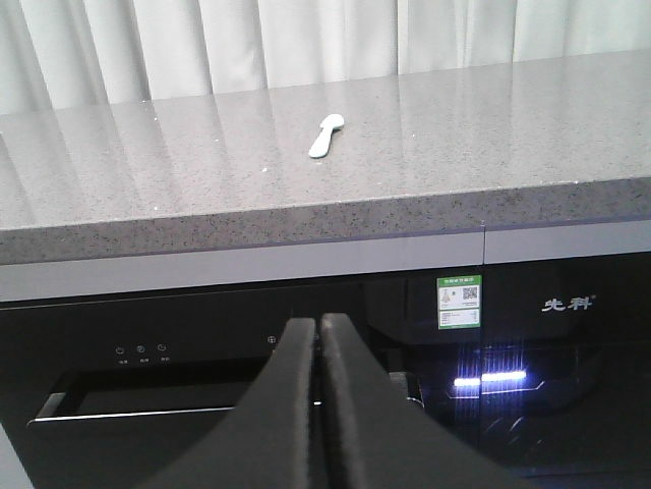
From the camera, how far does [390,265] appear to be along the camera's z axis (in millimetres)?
524

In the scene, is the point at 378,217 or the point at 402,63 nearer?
the point at 378,217

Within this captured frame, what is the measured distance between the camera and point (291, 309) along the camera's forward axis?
55.2 cm

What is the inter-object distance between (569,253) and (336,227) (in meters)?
0.233

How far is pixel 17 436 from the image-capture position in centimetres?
64.4

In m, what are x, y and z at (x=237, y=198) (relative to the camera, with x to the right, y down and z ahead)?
(-0.077, -0.027, 0.523)

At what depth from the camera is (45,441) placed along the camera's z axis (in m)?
0.643

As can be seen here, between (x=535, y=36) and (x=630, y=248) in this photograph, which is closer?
(x=630, y=248)

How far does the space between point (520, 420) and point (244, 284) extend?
36.8 cm

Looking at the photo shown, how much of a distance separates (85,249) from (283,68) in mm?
669

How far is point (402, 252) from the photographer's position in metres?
0.515

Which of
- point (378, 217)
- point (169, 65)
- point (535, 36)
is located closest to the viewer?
point (378, 217)

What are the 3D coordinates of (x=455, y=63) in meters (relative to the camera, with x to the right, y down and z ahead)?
(0.294, -0.330, 1.049)

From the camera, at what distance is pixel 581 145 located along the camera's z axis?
21.54 inches

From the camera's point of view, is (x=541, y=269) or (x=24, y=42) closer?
(x=541, y=269)

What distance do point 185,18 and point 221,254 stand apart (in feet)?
2.274

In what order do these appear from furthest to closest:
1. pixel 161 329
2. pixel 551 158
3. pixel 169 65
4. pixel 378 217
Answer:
pixel 169 65, pixel 161 329, pixel 551 158, pixel 378 217

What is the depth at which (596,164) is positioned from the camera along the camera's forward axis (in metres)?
0.493

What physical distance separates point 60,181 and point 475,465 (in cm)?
67.5

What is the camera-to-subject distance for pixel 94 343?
581 millimetres

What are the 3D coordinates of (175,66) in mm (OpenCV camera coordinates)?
(-288, -332, 1077)

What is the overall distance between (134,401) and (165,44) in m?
0.741

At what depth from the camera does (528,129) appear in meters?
0.615
